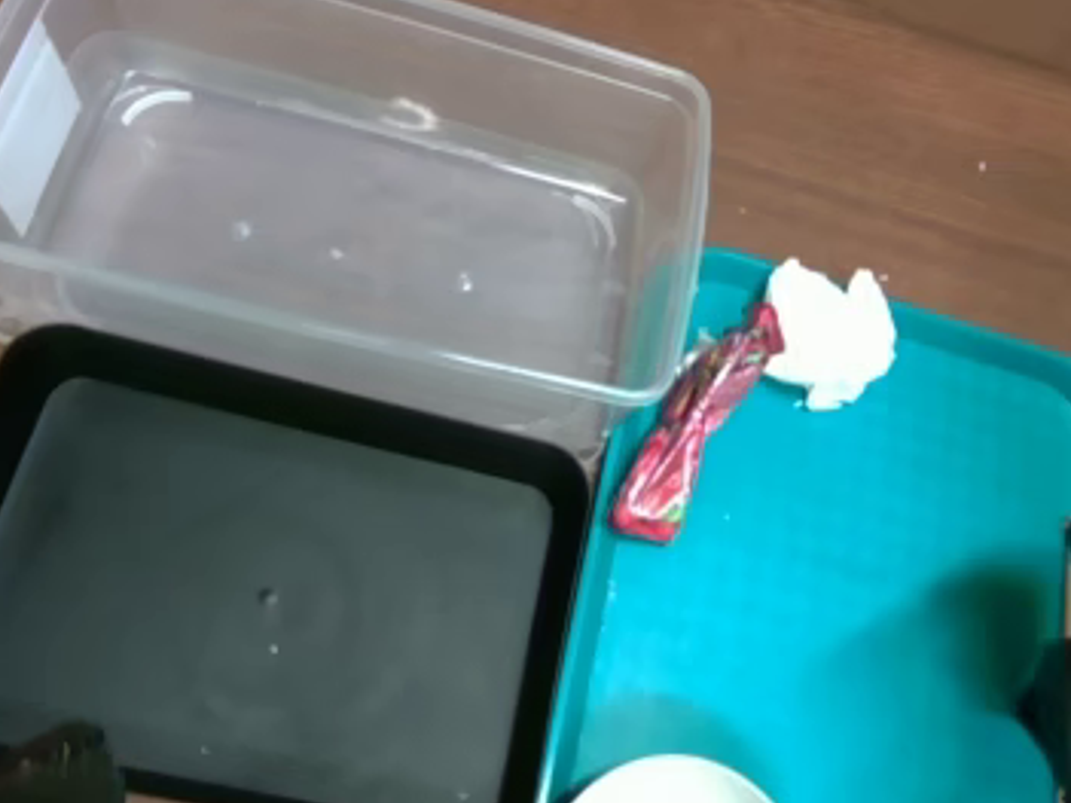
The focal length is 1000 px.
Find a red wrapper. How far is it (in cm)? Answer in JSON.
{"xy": [651, 502], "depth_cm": 49.6}
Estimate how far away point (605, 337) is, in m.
0.54
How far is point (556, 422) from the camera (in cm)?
45.9
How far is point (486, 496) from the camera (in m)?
0.50
